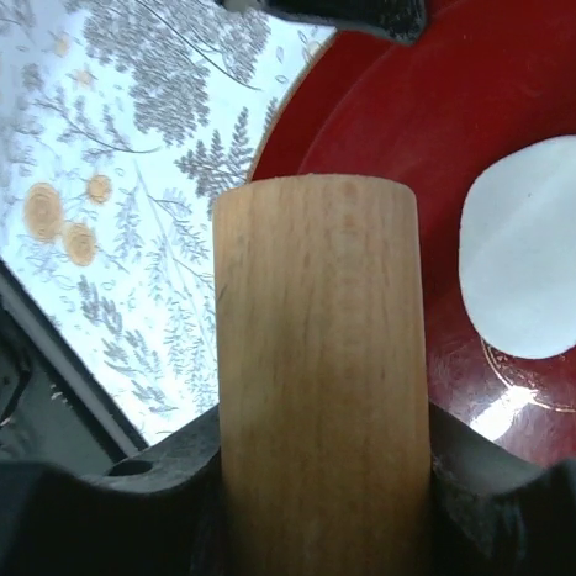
1. Would a depth camera at this viewpoint give the dough located at (555, 200) a greater depth reading than the smooth wooden rolling pin located at (316, 246)?
yes
2. Would the dough located at (555, 200) need a longer hook than the smooth wooden rolling pin located at (316, 246) to pull it in to the camera?
yes
3. If the photo is rotated 180 degrees, on which side of the dough located at (555, 200) does the smooth wooden rolling pin located at (316, 246) appear, left or right?
right
4. Listing them left to right as the camera sees them, which should I name first, the dough located at (555, 200) or the smooth wooden rolling pin located at (316, 246)?
the smooth wooden rolling pin
